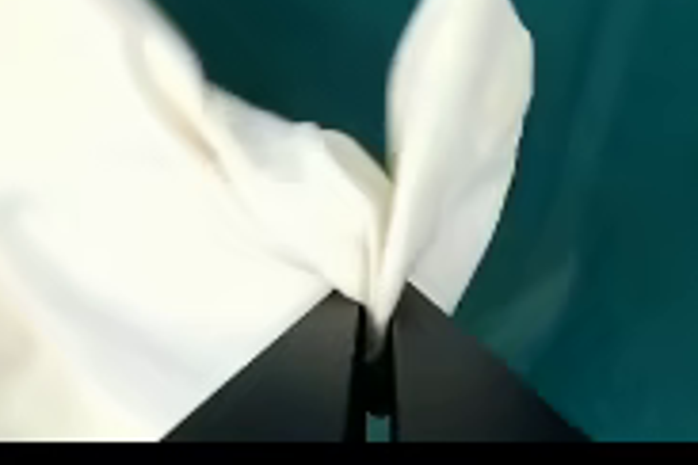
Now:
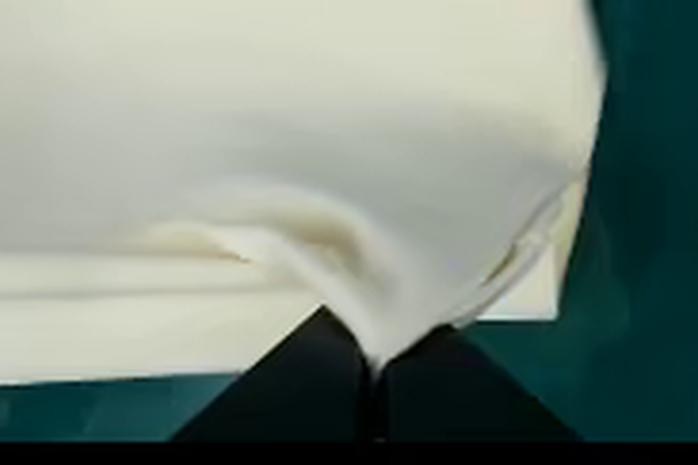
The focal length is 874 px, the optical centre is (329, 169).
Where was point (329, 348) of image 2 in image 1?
on the gripper
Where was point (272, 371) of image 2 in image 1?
on the gripper
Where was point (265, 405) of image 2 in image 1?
on the gripper
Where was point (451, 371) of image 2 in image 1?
on the gripper
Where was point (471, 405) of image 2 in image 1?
on the gripper
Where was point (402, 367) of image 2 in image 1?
on the gripper
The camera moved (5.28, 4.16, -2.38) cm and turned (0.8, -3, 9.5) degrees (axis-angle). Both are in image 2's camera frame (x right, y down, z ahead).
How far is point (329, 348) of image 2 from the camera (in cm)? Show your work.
In image 1: it moves with the camera, so can't triangulate
Depth by eye ≈ 13.0 cm
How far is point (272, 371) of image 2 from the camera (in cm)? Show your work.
In image 1: it moves with the camera, so can't triangulate
Depth by eye ≈ 12.2 cm
